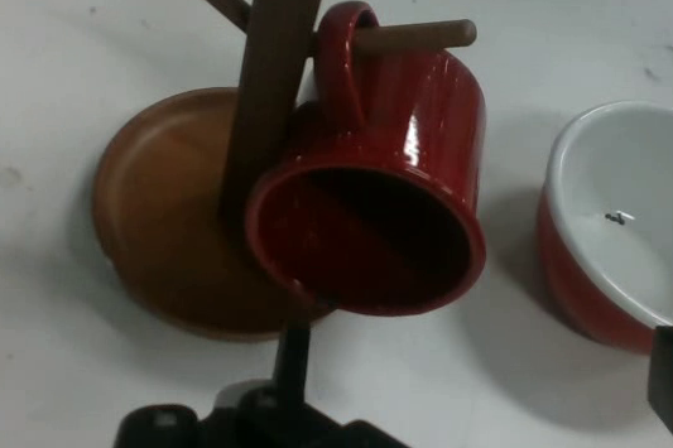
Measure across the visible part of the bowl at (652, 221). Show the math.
Physical size ≈ 13.7 cm
Opposite edges: (643, 102), (643, 353)
Size in the image = 353 − 102 = 251 px
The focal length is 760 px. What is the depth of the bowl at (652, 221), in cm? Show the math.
Depth = focal length × physical size / size in the image = 760 × 13.7 / 251 = 41.5 cm
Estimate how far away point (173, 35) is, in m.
0.468
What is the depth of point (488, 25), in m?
0.540
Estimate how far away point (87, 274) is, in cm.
37.4
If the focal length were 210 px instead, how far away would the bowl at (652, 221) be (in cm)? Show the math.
Depth = focal length × physical size / size in the image = 210 × 13.7 / 251 = 11.5 cm
